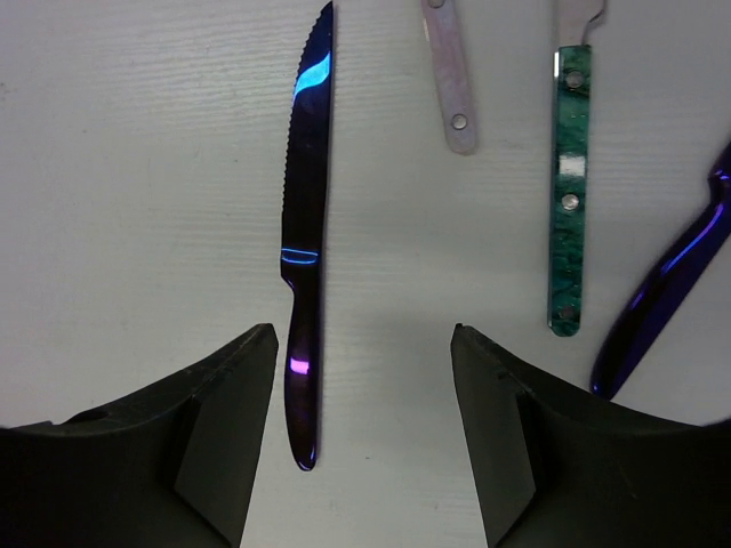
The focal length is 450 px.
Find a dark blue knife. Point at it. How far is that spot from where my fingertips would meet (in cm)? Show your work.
Where the fingertips would meet: at (361, 335), depth ≈ 14.9 cm
Dark blue knife: at (679, 268), depth ≈ 18.0 cm
Forward = object depth − fingertip depth = 18.0 − 14.9 = 3.1 cm
Right of the fingertips ≈ 12.9 cm
Down from the fingertips ≈ -2.2 cm
Straight-line distance = √(forward² + right² + down²) = √(3.1² + 12.9² + (-2.2)²) = 13.4 cm
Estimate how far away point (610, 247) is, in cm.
18.5
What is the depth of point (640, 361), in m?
0.194
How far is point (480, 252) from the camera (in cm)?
19.4
